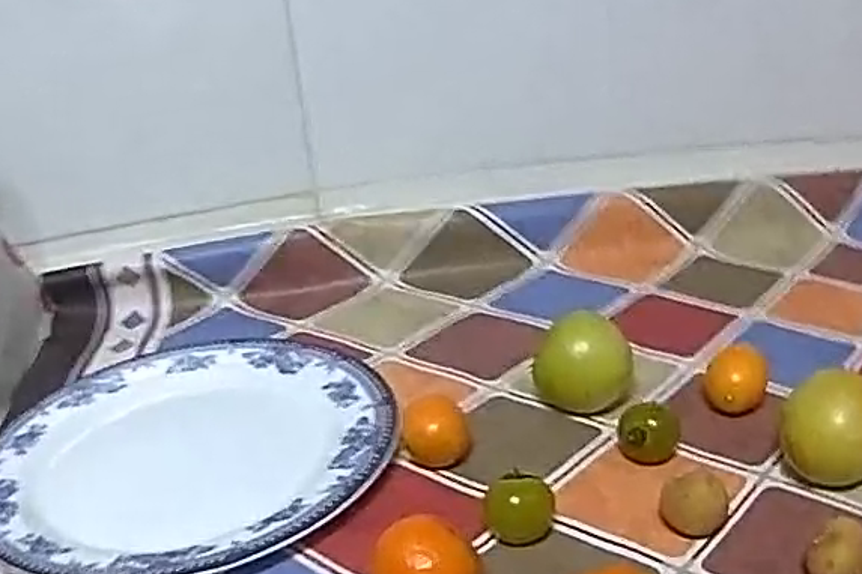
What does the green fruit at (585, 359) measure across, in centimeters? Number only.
4.9
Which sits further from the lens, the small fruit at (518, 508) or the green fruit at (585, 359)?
green fruit
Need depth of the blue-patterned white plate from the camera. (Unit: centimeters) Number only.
45.8
